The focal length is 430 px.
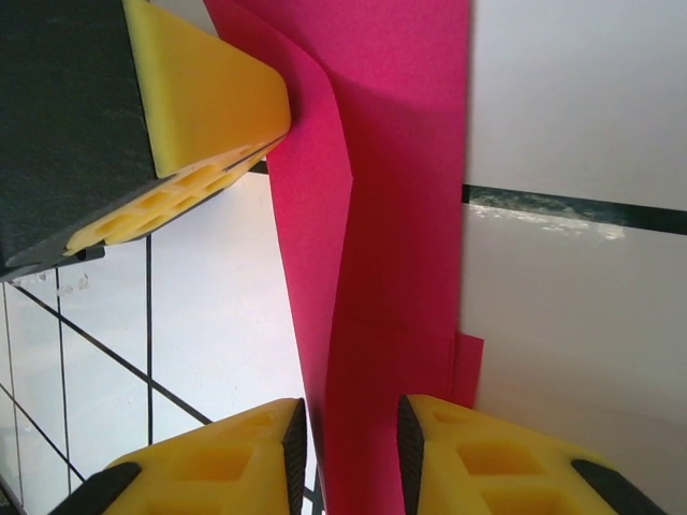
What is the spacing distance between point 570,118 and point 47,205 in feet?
0.329

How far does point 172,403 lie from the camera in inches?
7.11

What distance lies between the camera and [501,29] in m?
0.084

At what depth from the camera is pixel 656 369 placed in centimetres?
7.6

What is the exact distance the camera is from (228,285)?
14.7cm

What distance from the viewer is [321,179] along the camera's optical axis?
0.114 meters

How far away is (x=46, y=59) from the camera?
7.7 cm

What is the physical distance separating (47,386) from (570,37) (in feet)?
1.091

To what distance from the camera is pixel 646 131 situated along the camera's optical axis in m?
0.072

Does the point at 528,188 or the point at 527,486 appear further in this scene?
the point at 528,188

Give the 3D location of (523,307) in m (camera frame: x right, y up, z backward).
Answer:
(0.038, -0.010, -0.089)

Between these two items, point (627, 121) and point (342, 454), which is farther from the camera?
point (342, 454)

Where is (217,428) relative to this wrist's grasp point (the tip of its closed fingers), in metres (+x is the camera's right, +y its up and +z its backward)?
(-0.024, 0.005, 0.018)

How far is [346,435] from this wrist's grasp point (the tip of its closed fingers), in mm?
28

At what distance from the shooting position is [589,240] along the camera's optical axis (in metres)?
0.080

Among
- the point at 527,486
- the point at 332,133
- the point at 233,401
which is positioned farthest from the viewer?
the point at 233,401

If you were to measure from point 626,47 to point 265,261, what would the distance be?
0.103 metres

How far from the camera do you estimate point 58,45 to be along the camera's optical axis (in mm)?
77

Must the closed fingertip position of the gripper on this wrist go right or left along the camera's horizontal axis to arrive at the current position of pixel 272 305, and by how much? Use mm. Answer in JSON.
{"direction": "left", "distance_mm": 25}

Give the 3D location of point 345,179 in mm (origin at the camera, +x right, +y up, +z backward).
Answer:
(1, 21, -109)

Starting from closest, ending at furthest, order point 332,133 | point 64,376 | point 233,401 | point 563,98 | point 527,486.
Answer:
point 527,486
point 563,98
point 332,133
point 233,401
point 64,376

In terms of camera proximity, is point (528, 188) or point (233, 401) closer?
point (528, 188)

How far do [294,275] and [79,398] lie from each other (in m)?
0.200

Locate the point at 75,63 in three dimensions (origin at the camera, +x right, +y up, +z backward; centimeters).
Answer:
(-4.9, 3.7, -7.8)

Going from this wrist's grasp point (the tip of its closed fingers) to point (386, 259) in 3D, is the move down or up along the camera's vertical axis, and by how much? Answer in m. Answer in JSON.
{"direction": "up", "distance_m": 0.035}

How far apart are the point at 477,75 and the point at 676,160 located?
0.130 feet

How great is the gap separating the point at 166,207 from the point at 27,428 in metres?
0.316
